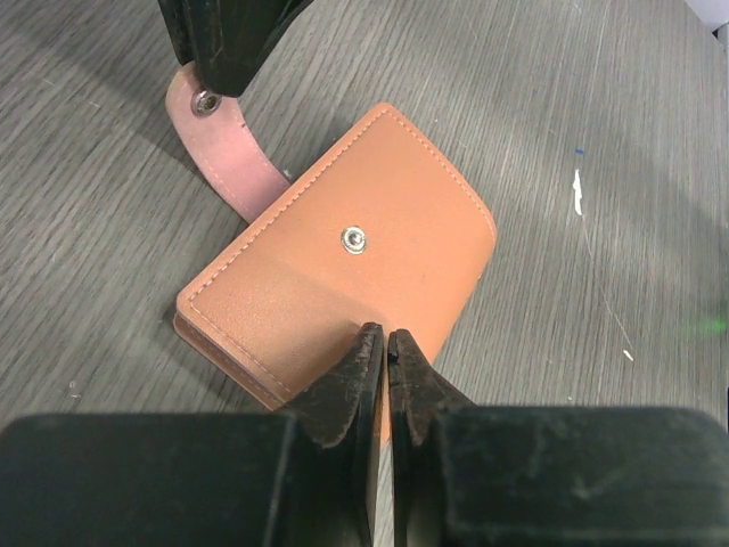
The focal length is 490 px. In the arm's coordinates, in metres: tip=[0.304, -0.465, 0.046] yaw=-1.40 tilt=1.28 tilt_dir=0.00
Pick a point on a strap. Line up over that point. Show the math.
Strap: pixel (242, 176)
Where the gripper would land: (345, 351)
Error right in the picture ≈ -0.044 m
Error up in the picture ≈ 0.052 m
Picture right, in the arm's axes = (cos(yaw), sin(yaw)) = (cos(-1.40), sin(-1.40)) = (0.170, -0.985)
Picture up, in the arm's axes = (-sin(yaw), cos(yaw)) = (0.985, 0.170)
Move = error right · picture right + error up · picture up = -0.044 · (0.170, -0.985) + 0.052 · (0.985, 0.170) = (0.044, 0.052) m
Target = tip + move = (0.304, -0.465) + (0.044, 0.052) = (0.348, -0.413) m
Distance to move = √(0.044² + 0.052²) = 0.068 m
Lined up already (within 0.02 m)? 0.068 ≥ 0.02, so no
